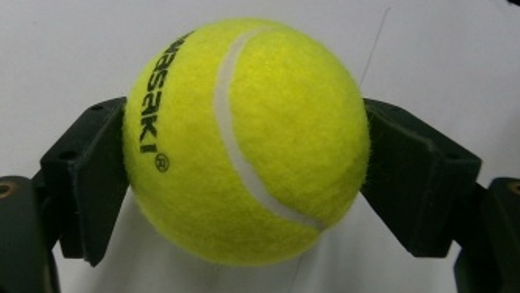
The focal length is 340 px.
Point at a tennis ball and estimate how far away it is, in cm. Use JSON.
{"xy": [245, 128], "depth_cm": 7.1}
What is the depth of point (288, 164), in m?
0.07
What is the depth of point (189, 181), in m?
0.07
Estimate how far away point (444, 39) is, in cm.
19.5
